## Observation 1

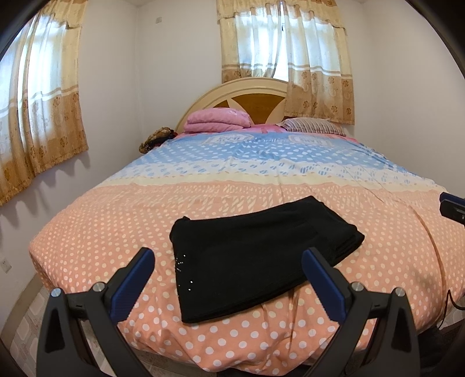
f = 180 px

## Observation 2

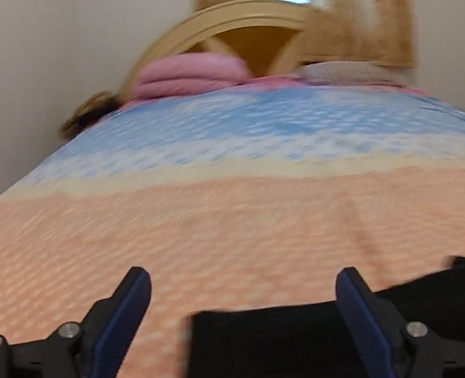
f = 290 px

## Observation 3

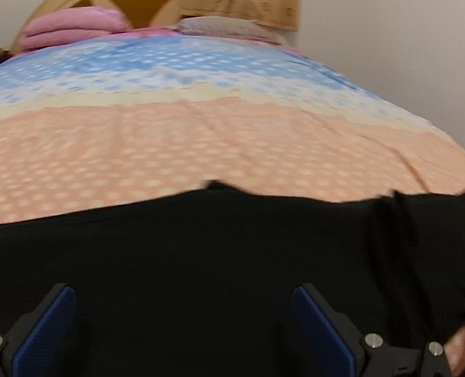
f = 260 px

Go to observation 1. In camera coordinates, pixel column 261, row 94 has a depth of 5 ft.
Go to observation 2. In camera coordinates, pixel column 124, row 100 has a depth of 6 ft.
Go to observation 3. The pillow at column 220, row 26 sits 4 ft from the camera.
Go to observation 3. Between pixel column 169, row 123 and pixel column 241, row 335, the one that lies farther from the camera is pixel column 169, row 123.
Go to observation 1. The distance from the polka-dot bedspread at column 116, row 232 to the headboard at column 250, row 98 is 6 ft.
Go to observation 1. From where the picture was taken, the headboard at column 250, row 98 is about 6 ft away.
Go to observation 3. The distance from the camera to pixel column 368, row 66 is 6 ft.
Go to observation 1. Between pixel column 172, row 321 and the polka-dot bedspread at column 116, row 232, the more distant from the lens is the polka-dot bedspread at column 116, row 232.
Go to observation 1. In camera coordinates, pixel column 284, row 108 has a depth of 5 ft.
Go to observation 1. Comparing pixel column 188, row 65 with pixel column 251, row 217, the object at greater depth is pixel column 188, row 65.
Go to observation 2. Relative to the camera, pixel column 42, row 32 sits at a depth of 5 ft.
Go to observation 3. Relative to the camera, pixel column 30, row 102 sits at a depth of 1 ft.
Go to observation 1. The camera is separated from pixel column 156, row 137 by 6 ft.
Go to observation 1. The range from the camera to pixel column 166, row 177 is 2 ft.
